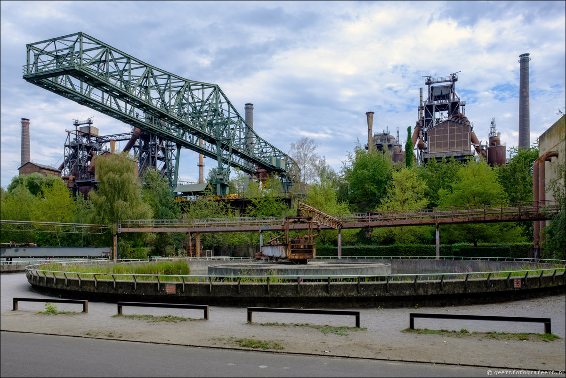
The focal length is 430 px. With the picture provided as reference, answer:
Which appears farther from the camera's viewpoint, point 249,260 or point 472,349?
point 249,260

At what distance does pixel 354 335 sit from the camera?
11.0 metres

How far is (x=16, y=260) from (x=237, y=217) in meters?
23.6

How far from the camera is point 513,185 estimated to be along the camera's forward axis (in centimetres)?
5300

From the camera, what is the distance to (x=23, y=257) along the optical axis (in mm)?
28500

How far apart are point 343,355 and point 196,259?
32.4 m

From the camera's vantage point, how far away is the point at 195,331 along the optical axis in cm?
1169

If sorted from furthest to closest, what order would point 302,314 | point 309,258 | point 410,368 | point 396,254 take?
point 396,254 > point 309,258 > point 302,314 > point 410,368

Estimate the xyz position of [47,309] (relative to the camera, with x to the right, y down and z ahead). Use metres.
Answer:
(-8.02, 4.12, 14.80)

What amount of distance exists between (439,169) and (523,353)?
53.2 meters

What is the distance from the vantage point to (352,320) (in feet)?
45.4

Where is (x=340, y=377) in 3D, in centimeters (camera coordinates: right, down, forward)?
(104, 341, 787)

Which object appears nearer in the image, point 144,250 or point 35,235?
point 35,235

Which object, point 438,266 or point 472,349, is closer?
point 472,349

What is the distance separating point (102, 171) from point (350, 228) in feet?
89.8

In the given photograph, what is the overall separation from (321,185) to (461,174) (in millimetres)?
17640

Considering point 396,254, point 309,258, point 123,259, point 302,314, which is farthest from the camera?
point 396,254

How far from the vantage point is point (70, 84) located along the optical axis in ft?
174

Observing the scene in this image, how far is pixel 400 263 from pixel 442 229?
12346mm

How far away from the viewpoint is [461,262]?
31.9 m

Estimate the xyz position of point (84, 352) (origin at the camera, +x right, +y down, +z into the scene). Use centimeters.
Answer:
(-427, 350, 932)

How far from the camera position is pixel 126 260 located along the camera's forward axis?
3750 cm

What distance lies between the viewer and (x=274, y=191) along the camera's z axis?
67938 millimetres
